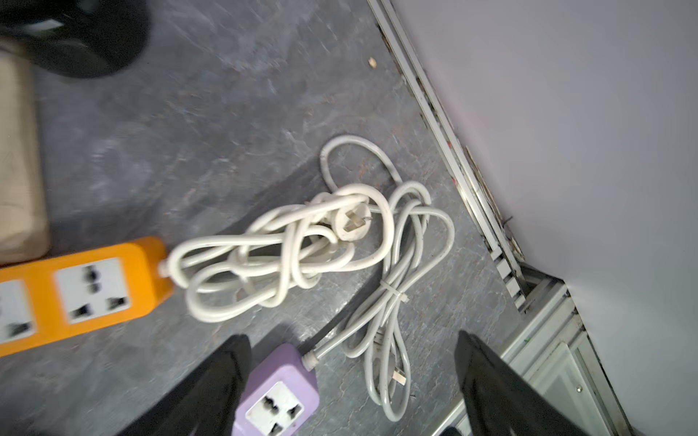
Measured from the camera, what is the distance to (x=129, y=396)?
193 mm

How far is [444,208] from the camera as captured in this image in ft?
0.904

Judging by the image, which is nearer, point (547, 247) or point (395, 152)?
point (395, 152)

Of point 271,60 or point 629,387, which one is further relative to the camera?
point 629,387

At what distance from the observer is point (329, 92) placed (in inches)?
9.31

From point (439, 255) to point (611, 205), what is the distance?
6.30 inches

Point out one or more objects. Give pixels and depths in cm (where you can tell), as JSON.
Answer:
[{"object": "purple socket strip", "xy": [279, 392], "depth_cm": 19.7}, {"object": "white cord coil", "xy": [286, 257]}]

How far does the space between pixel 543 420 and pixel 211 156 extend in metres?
0.238

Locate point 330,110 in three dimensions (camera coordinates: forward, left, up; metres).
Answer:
(0.237, 0.018, 0.093)

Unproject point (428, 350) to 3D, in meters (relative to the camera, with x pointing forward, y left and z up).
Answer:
(0.273, -0.089, -0.142)

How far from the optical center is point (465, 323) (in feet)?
0.943

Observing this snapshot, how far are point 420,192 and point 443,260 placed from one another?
0.089m

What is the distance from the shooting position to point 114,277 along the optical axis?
163 millimetres

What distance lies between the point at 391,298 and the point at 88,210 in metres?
0.253

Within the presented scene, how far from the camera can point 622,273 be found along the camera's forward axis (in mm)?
253

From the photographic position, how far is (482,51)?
233mm

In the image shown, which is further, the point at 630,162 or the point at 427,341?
the point at 427,341

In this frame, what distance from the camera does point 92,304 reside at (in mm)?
160
